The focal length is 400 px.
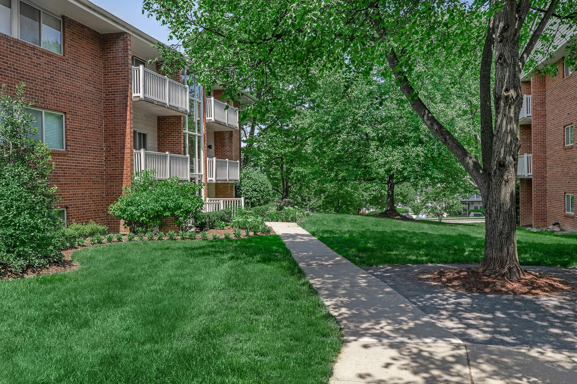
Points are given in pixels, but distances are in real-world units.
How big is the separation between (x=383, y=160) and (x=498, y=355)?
55.7ft

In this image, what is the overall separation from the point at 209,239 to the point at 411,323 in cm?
863

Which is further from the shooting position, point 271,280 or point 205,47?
point 205,47

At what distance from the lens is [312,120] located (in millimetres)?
26188

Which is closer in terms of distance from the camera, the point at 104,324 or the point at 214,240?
the point at 104,324

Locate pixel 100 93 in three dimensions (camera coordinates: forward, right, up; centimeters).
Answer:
(1423, -666, 351)

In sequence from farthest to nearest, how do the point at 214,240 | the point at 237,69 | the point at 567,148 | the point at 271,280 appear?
the point at 567,148 → the point at 214,240 → the point at 237,69 → the point at 271,280

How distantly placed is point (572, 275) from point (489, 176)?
2.69m

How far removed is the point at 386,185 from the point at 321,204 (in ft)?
25.8

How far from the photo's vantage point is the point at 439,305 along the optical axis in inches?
234

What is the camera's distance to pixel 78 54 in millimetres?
13219

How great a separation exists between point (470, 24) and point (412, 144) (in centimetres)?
1116

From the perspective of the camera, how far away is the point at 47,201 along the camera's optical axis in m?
8.21

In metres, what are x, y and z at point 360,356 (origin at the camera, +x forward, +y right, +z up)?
(4.13, 0.74, -1.69)

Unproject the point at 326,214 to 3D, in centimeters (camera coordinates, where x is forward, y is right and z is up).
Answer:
(2303, 216, -128)

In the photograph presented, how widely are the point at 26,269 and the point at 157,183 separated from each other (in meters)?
6.82

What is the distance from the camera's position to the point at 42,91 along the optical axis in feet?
38.9

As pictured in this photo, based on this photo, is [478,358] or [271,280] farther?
[271,280]

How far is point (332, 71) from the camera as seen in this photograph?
64.7 ft

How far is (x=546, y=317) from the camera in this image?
534 centimetres

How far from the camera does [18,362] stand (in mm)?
3799

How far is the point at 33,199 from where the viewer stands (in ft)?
25.7

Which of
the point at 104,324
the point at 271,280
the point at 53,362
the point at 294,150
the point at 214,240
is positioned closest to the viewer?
the point at 53,362
